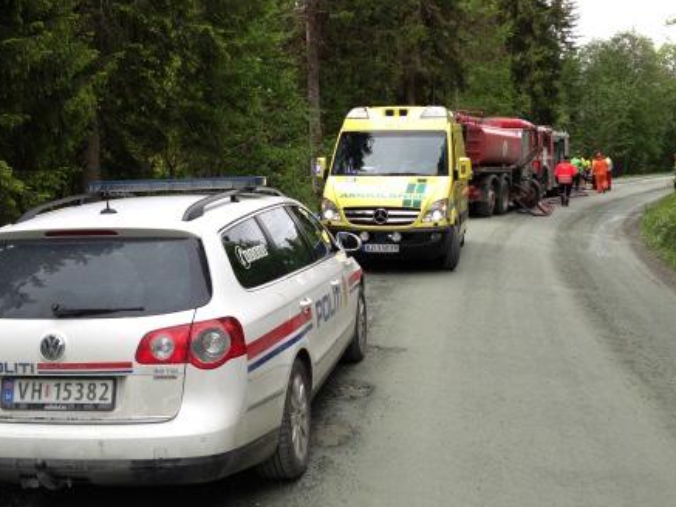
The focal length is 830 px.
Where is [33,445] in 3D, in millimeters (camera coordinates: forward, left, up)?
(3954, 1469, -929)

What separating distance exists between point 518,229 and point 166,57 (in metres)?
11.5

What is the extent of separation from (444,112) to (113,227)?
10.7 metres

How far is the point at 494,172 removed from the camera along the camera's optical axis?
2507 cm

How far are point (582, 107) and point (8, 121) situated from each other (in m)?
66.4

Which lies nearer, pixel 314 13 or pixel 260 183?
pixel 260 183

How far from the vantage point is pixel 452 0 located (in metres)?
32.2

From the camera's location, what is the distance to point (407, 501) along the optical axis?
4685 millimetres

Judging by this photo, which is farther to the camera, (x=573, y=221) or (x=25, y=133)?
(x=573, y=221)

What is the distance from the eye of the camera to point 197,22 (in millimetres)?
13510

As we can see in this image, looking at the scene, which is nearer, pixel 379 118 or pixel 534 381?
pixel 534 381

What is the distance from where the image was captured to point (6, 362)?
4.03 meters

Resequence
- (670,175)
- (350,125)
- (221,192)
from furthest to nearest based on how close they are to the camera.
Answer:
(670,175) > (350,125) > (221,192)

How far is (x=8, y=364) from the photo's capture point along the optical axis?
402 cm

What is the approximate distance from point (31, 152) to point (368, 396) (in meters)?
6.10

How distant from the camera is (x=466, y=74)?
112 feet

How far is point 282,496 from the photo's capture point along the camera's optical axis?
15.5ft

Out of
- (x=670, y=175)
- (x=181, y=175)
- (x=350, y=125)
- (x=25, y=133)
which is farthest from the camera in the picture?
(x=670, y=175)

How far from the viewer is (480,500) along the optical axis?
4.72m

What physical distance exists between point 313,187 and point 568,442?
16.2 m

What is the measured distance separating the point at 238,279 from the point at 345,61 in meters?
25.5

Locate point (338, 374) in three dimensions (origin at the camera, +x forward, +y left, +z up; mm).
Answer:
(7337, 3, -1063)

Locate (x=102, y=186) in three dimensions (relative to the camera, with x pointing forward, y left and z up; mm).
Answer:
(5963, 1708, 489)
